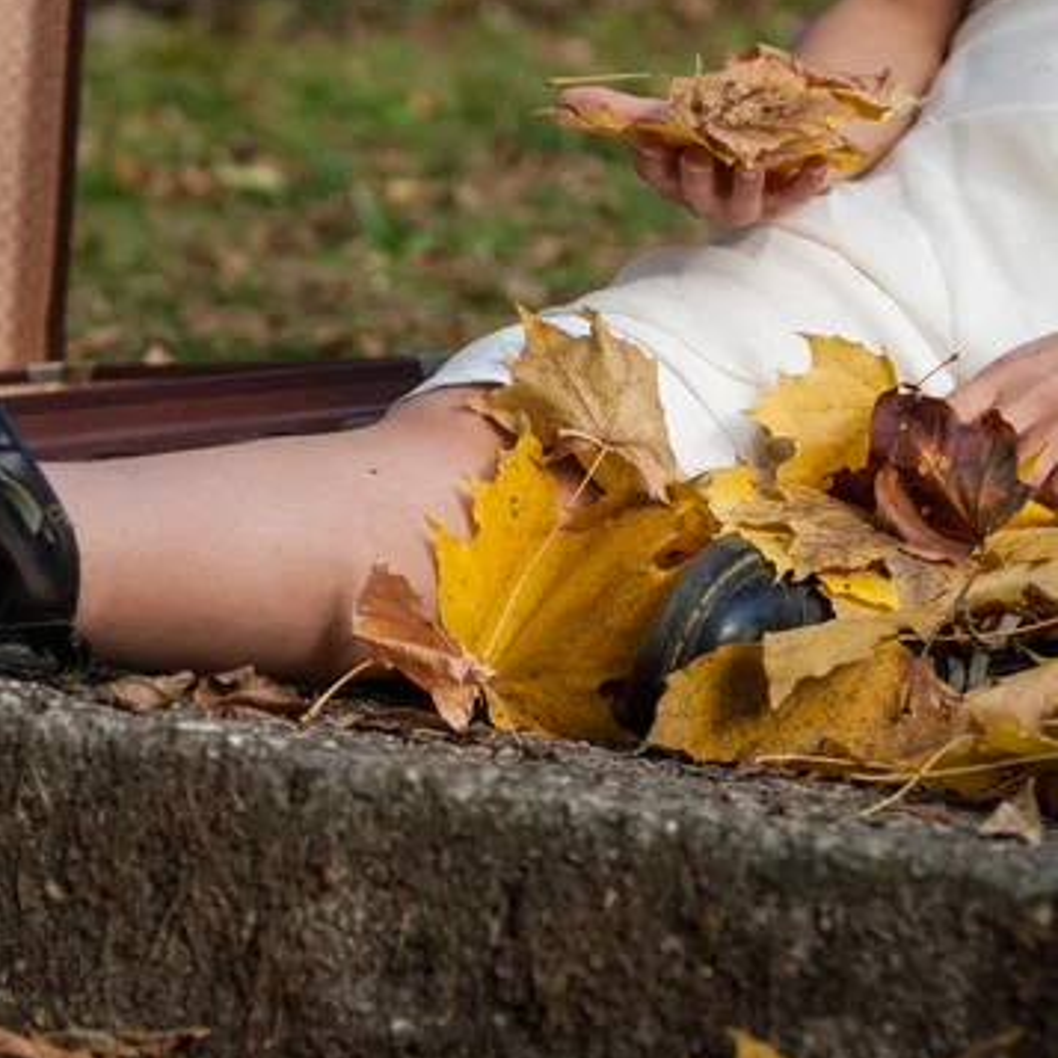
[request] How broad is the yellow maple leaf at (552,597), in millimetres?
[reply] It measures about 169 millimetres.
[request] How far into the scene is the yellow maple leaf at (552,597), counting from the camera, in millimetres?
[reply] Approximately 1987 millimetres.
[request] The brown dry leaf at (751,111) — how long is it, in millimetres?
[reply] I'd guess 211 millimetres.
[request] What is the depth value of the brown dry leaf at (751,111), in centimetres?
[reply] I'd estimate 208.3 centimetres.
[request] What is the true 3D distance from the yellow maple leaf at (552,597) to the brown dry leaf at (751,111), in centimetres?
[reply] The distance is about 32.2 centimetres.
